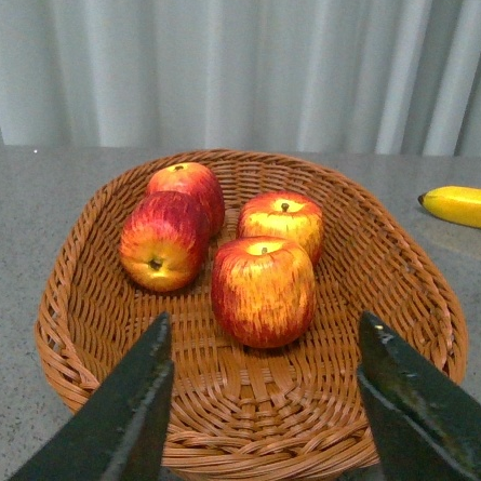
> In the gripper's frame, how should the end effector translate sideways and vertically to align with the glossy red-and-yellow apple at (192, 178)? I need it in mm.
The alignment correction needed for the glossy red-and-yellow apple at (192, 178) in the tool frame is 29 mm to the left and 76 mm down.
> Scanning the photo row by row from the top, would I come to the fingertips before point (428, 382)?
Yes.
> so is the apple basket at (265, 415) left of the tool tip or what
no
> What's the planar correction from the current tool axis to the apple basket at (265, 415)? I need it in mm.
The sideways and vertical offset from the gripper's axis to the apple basket at (265, 415) is 18 mm to the right and 142 mm down.
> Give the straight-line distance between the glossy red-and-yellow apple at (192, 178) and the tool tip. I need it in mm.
Around 270 mm to the glossy red-and-yellow apple at (192, 178).
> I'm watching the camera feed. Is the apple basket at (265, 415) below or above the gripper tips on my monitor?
The apple basket at (265, 415) appears below the gripper tips in the camera image.
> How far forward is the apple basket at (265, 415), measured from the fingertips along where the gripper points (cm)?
About 7.8 cm, forward only.
